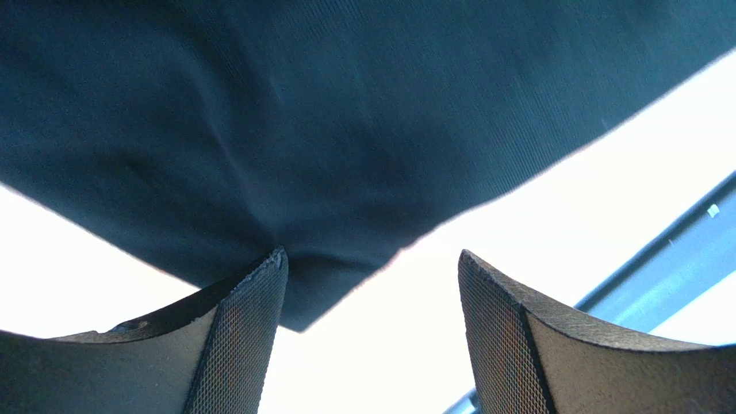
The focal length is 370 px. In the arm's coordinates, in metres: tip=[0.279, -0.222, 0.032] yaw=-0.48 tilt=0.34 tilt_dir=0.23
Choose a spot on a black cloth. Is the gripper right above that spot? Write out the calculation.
Black cloth: pixel (228, 128)
Spot straight below the gripper: (360, 229)
Error right in the image ≈ -0.044 m
Error up in the image ≈ 0.052 m
Image right, in the arm's axes = (cos(yaw), sin(yaw)) = (cos(-0.48), sin(-0.48)) = (0.887, -0.462)
Image up, in the arm's axes = (-sin(yaw), cos(yaw)) = (0.462, 0.887)
Move = error right × image right + error up × image up = -0.044 × (0.887, -0.462) + 0.052 × (0.462, 0.887) = (-0.015, 0.066) m
New position = tip + move = (0.279, -0.222) + (-0.015, 0.066) = (0.264, -0.156) m
Distance to move = √((-0.015)² + 0.066²) = 0.068 m
Lined up (within 0.02 m)? 0.068 ≥ 0.02, so no
